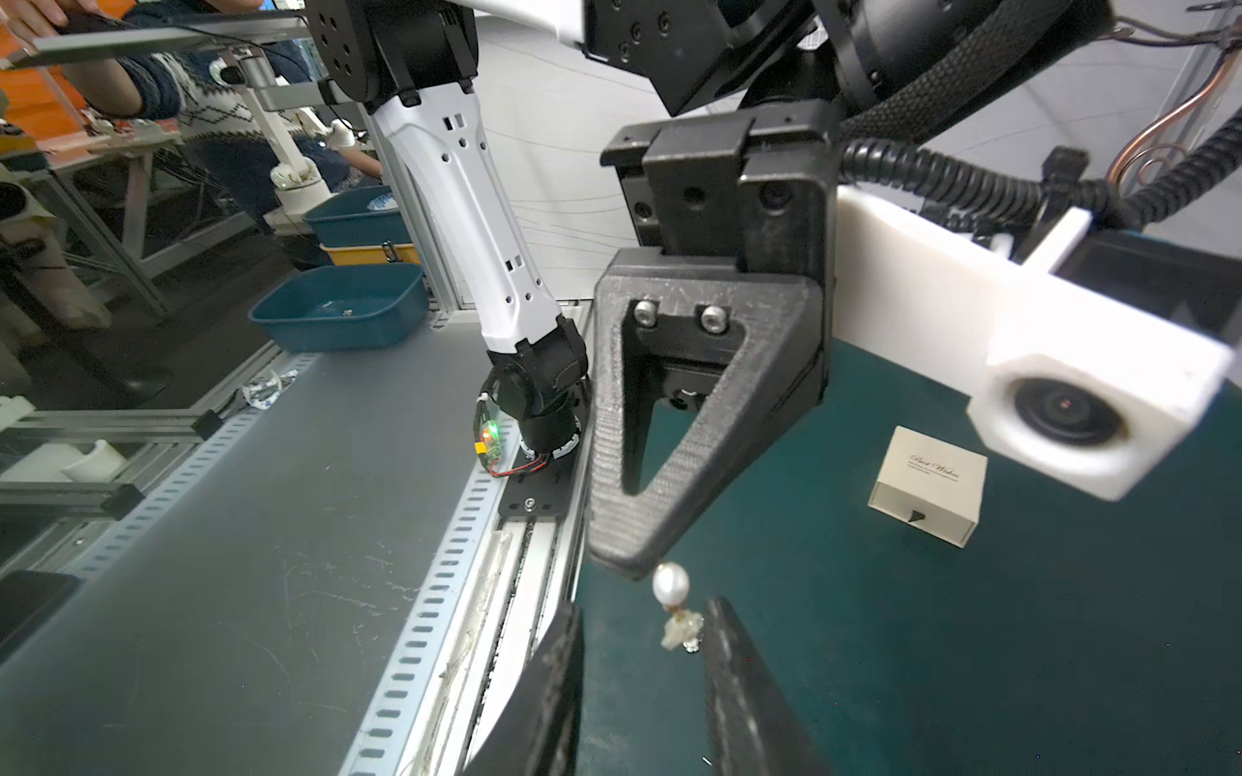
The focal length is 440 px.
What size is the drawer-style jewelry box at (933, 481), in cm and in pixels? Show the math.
Actual size ~ 9.2 cm
Endpoints: (917, 527), (948, 443)
Size in pixels = sqrt((948 - 917)**2 + (527 - 443)**2) = 90 px
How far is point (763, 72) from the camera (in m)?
0.168
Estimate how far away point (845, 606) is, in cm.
36.6
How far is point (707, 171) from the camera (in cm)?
11.7
